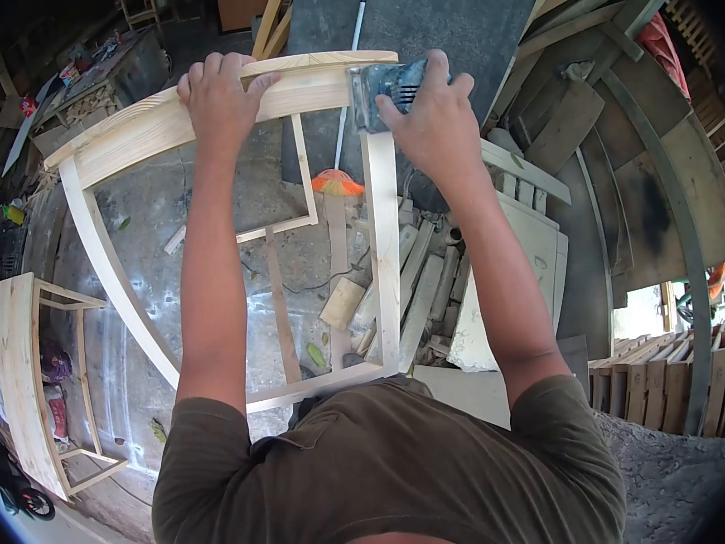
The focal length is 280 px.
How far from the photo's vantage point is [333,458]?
0.211 metres

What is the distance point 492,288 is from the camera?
281 millimetres

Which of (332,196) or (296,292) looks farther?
(332,196)

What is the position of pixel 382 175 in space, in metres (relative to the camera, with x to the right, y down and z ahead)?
(0.033, -0.155, 0.428)

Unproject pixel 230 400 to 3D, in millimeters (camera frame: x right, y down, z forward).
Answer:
(-146, 143, 262)

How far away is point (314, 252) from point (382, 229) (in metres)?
1.128

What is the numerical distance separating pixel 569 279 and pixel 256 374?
168.9cm

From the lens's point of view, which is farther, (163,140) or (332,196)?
(332,196)

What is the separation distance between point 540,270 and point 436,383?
2.467 ft

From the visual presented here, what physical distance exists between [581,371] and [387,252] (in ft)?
4.263

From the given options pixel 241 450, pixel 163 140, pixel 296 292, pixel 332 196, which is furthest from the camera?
pixel 332 196

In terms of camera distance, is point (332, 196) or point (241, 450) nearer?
point (241, 450)

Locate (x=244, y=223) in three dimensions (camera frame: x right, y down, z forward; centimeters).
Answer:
(-71.0, -28.9, 155.2)

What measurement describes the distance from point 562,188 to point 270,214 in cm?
171.6

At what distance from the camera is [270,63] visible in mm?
267

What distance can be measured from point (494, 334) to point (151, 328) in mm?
592

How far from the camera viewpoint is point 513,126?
5.509ft

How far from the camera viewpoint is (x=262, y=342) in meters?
1.389

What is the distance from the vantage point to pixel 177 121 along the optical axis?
271 millimetres

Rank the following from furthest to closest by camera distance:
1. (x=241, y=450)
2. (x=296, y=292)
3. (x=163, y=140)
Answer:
(x=296, y=292), (x=163, y=140), (x=241, y=450)

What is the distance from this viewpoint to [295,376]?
678 mm

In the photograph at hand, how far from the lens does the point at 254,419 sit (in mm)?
1259

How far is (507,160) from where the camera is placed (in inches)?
43.61
